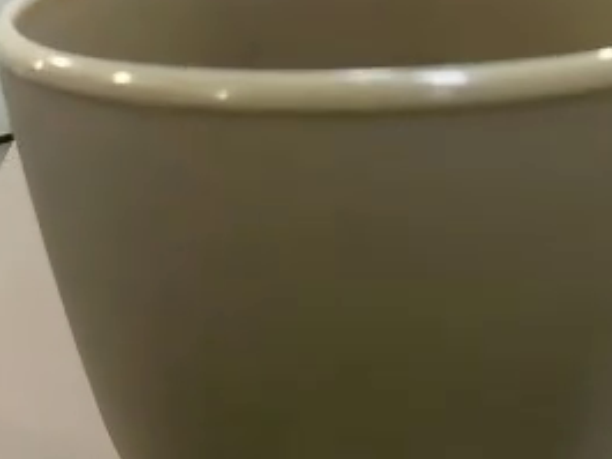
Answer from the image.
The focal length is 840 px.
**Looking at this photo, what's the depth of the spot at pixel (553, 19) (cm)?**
Looks like 11 cm.

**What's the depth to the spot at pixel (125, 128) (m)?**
Its depth is about 0.06 m.

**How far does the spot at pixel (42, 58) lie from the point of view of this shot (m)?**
Somewhere near 0.06 m.

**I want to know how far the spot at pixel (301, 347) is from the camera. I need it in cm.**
Somewhere near 6 cm.

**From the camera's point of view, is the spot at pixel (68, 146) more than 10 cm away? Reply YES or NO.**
NO

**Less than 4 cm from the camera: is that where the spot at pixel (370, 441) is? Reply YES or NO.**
NO

